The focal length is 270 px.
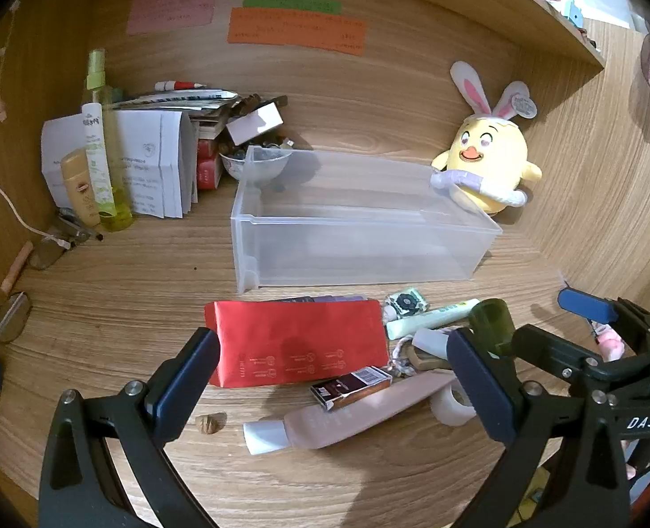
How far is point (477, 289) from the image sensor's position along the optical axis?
0.919 feet

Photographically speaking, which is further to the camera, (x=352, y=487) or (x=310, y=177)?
(x=310, y=177)

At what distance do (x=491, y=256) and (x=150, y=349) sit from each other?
16.33 inches

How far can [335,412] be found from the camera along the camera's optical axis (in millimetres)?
150

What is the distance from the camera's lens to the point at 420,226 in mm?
218

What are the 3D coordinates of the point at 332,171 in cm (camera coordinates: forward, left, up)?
(33.4, -1.0, 11.8)

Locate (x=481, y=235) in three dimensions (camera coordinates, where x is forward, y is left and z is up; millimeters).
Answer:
(241, -156, 27)

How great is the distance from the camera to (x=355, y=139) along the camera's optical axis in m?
0.44

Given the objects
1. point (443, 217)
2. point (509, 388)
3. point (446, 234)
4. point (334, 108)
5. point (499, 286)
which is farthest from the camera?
point (334, 108)

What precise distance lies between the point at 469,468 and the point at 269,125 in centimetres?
42.4

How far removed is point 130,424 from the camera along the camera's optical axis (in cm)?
5.0

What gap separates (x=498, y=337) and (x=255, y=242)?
0.687 ft

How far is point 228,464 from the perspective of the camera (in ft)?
0.41

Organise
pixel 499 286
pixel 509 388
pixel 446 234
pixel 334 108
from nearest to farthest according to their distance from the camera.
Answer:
1. pixel 509 388
2. pixel 446 234
3. pixel 499 286
4. pixel 334 108

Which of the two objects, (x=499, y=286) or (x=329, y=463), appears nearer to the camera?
(x=329, y=463)

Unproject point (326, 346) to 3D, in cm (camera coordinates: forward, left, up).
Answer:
(18.3, -0.1, -5.7)

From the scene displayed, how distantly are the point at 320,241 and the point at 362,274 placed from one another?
0.06 m

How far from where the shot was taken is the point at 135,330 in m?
0.18

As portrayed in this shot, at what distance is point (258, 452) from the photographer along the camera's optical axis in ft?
0.41

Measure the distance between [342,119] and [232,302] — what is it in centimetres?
37.2

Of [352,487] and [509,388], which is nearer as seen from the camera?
[509,388]

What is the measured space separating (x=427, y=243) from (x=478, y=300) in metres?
0.09

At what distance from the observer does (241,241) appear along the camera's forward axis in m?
0.20
